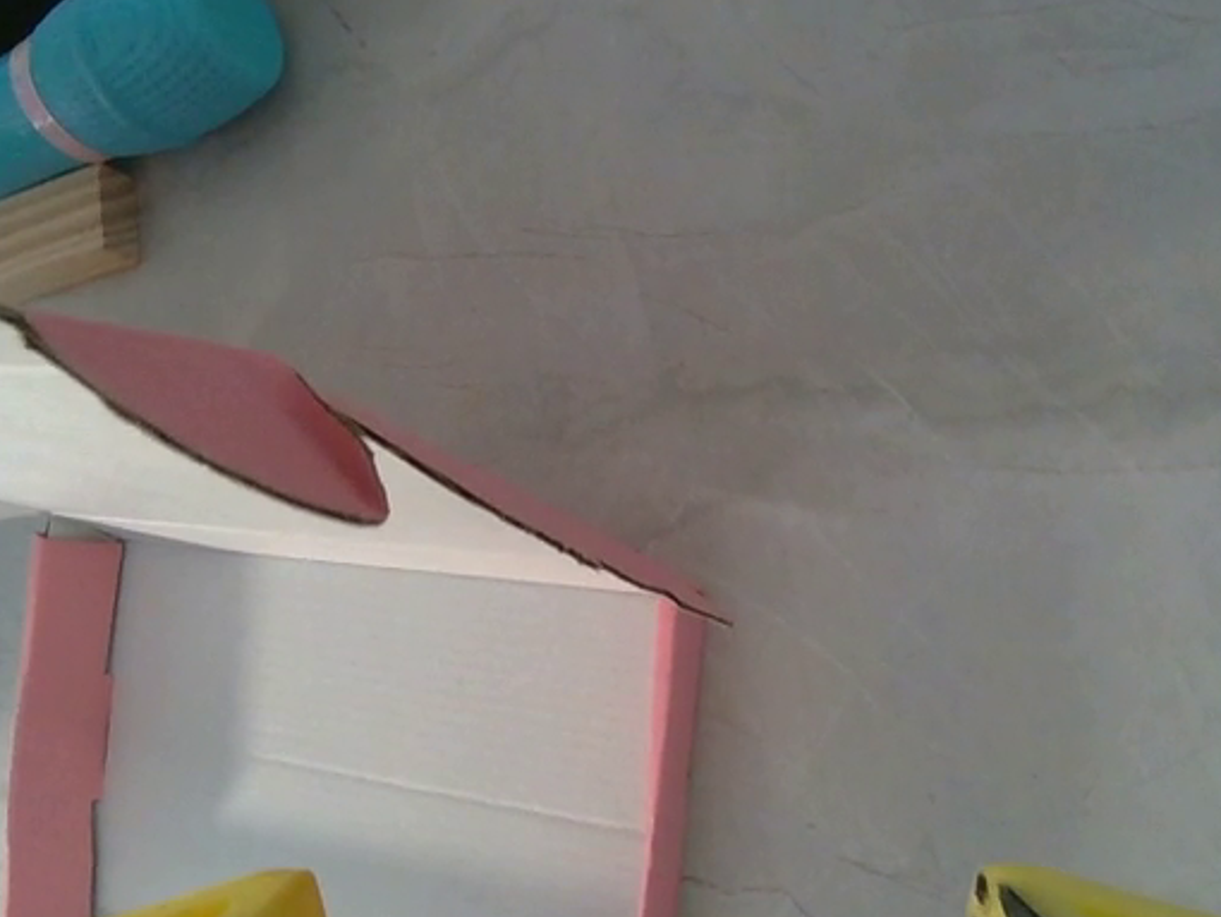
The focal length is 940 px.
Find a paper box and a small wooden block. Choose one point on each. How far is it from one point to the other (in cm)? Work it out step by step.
Paper box: at (322, 650), depth ~ 27.4 cm
Small wooden block: at (61, 235), depth ~ 29.5 cm
Offset in the image plane ~ 15.7 cm
Depth offset = 29.5 - 27.4 = 2.1 cm
Distance = sqrt(offset in the image plane**2 + depth offset**2) = sqrt(15.7**2 + 2.1**2) = 15.8 cm
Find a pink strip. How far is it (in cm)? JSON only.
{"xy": [73, 597], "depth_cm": 30.0}
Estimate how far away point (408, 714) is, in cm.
26.3
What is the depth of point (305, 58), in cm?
28.2
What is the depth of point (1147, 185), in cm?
20.3
